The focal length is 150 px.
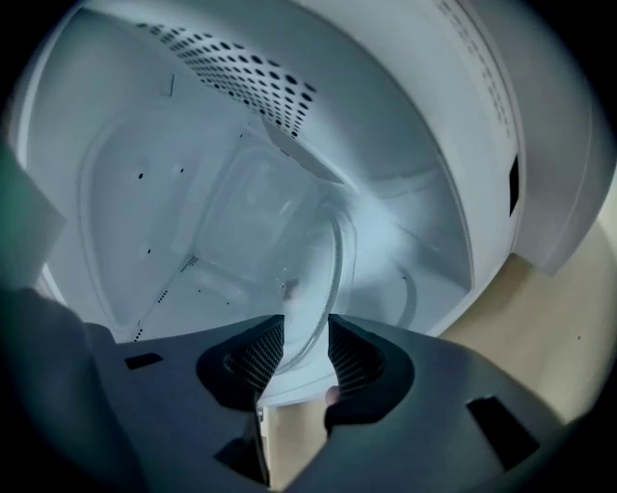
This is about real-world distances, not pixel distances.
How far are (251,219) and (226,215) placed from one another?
0.157 feet

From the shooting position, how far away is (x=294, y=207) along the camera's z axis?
0.232m

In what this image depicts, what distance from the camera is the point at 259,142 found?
0.630 feet

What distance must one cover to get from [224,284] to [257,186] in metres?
0.228

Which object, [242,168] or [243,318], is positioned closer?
[242,168]

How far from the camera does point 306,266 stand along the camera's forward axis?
0.653 ft

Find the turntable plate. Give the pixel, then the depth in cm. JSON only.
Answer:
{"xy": [311, 275], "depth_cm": 18.4}

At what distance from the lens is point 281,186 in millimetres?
222

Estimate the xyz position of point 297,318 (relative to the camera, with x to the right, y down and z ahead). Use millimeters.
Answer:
(-10, 91, 167)

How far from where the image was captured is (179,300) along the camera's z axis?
20.2cm

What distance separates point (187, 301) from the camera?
0.213m

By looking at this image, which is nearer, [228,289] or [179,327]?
[179,327]

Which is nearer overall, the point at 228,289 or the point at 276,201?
the point at 276,201

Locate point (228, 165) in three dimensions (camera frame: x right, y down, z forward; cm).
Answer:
(-12.3, -12.8, 20.1)

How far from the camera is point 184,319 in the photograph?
188 mm

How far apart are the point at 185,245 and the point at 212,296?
0.117 meters

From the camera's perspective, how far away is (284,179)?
0.218m

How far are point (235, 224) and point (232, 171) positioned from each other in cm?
9.2
